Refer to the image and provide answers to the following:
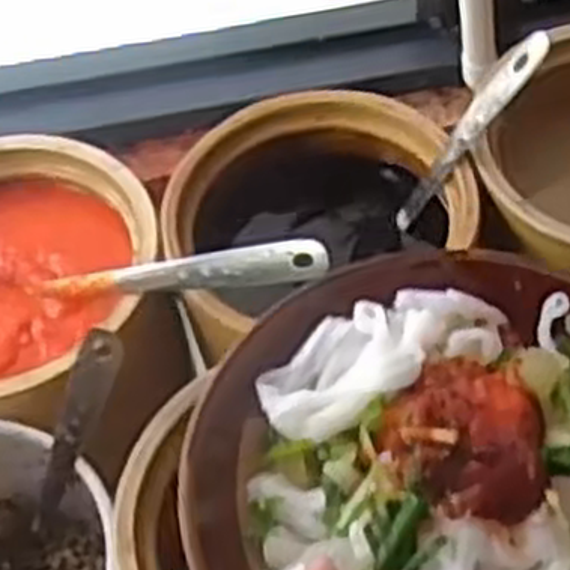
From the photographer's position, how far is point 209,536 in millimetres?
389

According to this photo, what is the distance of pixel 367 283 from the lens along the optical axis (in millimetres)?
451

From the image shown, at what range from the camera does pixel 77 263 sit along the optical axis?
631mm

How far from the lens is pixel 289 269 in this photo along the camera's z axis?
51.1 centimetres

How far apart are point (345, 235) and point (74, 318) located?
0.495 feet

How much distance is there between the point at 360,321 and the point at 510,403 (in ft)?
0.22

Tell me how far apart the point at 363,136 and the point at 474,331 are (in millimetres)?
227

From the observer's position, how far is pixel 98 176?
24.68 inches

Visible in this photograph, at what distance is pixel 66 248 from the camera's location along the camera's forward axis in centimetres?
63.6

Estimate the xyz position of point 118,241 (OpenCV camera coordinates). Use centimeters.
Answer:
(-8.8, -2.4, 62.9)

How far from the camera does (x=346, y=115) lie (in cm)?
64.0

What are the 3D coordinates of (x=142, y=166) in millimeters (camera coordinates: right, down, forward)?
(-93, -78, 775)

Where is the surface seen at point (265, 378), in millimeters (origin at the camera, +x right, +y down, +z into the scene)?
(-7, 33, 421)

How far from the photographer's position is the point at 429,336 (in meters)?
0.42

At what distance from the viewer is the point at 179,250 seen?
23.78 inches
